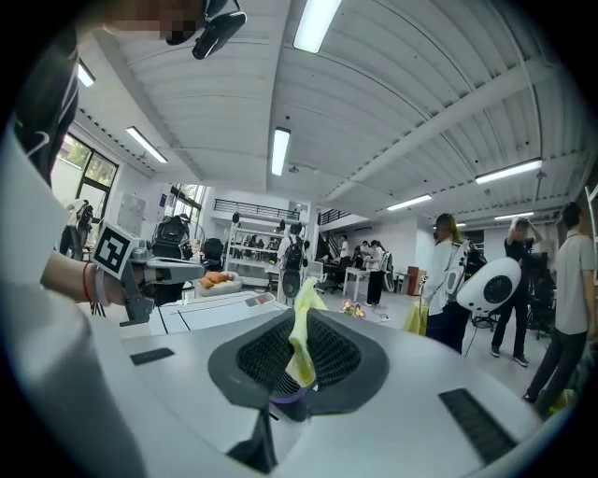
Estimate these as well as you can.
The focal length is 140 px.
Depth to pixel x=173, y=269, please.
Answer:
Estimated at 18.3 cm.
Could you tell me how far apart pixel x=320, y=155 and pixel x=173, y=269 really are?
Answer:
Around 286.9 cm.
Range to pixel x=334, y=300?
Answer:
Pixel x=334, y=300 sits about 330.1 cm away.
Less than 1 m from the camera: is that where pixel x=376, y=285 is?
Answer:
No
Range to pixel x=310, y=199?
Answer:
Pixel x=310, y=199 sits about 421.2 cm away.
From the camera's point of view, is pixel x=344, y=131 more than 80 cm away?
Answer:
Yes
